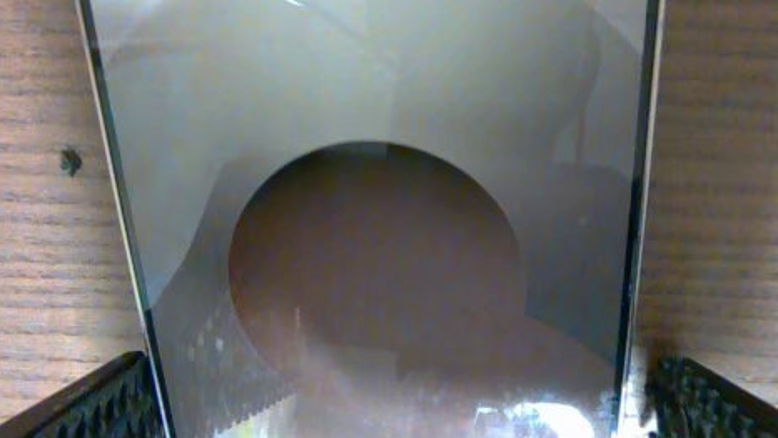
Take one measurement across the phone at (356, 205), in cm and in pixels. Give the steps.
Actual span: about 7.9 cm
Edges: (121, 213), (645, 197)
Span in pixels = sqrt((645 - 121)^2 + (213 - 197)^2) = 524 px
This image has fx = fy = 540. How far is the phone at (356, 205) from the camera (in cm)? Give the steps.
Depth = focal length * actual span / span in pixels = 540 * 7.9 / 524 = 8.1 cm
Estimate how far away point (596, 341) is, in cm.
8.8
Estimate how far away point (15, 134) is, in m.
0.087
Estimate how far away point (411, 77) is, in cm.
7.5
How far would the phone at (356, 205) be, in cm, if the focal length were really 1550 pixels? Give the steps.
Depth = focal length * actual span / span in pixels = 1550 * 7.9 / 524 = 23.4 cm
